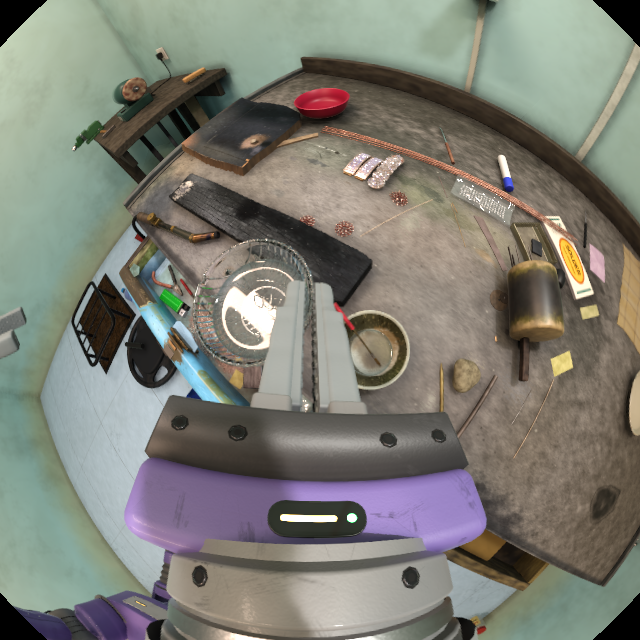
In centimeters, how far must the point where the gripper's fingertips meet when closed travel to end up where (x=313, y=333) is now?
4.6

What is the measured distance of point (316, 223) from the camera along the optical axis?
0.957 feet

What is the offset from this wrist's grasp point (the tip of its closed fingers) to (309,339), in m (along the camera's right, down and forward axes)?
(-0.003, 0.037, 0.088)

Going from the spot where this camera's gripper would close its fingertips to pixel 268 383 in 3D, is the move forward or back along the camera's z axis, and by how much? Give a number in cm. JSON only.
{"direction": "back", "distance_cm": 8.5}

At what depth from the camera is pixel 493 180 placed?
0.28 meters

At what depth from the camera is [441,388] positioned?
21.8 centimetres

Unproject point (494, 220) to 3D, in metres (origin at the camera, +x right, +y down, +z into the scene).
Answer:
(0.228, -0.130, 0.258)

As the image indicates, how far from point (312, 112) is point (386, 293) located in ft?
1.11

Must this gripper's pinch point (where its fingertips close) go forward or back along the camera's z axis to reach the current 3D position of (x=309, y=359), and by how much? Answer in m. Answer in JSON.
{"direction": "forward", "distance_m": 0.083}

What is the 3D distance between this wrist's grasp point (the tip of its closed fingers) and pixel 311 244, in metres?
0.12

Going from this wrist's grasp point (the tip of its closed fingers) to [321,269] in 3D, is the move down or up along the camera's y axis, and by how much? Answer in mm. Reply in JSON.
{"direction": "up", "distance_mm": 34}

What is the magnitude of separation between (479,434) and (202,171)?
556 millimetres

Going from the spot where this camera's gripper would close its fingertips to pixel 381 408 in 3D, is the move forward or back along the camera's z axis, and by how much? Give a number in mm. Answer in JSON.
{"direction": "forward", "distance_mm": 60}

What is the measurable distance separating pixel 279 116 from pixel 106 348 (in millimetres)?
1644

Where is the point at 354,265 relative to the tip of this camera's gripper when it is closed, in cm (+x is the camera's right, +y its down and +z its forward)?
(4.2, -3.7, 8.2)

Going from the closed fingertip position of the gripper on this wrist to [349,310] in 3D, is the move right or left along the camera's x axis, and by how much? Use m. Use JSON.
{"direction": "right", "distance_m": 0.038}

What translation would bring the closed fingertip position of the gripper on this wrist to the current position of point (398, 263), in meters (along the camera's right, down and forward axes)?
(0.093, -0.044, 0.095)

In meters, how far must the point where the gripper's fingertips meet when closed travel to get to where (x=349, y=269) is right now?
0.10

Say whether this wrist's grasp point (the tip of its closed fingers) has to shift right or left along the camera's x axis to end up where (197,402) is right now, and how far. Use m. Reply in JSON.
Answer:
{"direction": "left", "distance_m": 0.025}

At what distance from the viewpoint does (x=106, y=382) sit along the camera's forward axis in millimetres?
1163
